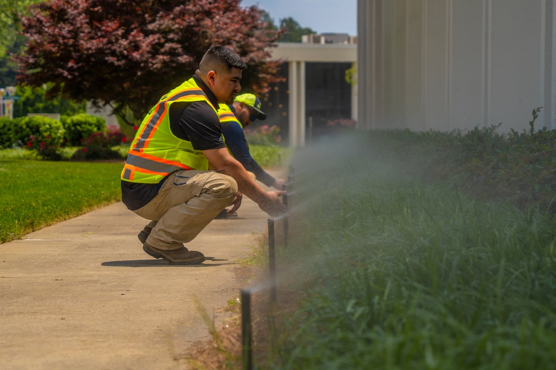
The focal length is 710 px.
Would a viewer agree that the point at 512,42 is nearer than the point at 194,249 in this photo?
No

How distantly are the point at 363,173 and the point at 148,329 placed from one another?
14.1ft

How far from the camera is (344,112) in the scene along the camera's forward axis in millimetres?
39594

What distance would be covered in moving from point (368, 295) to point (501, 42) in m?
6.20

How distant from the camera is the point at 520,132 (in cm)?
799

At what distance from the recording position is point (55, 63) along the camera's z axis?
17859 millimetres

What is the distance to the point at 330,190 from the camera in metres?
6.80

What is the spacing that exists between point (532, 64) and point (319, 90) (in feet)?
104

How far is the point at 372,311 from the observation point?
107 inches

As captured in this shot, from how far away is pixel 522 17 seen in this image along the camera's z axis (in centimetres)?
777

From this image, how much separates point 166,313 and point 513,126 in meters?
5.60

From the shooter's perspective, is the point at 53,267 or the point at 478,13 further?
the point at 478,13

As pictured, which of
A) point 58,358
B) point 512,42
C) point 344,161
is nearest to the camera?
point 58,358

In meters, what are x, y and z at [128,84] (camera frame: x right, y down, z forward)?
(-3.87, -2.59, 18.39)

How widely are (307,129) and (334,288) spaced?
36.1 metres

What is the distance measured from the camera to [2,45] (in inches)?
1484

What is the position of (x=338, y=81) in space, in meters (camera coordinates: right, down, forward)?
(3.28, -5.69, 39.03)

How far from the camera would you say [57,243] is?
6156 millimetres

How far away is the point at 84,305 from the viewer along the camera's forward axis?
158 inches

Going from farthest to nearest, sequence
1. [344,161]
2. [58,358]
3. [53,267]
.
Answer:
1. [344,161]
2. [53,267]
3. [58,358]

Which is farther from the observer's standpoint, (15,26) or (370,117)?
(15,26)

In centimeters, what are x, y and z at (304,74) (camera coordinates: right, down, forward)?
(139, -589, 3784)

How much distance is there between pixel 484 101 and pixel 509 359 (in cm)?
725
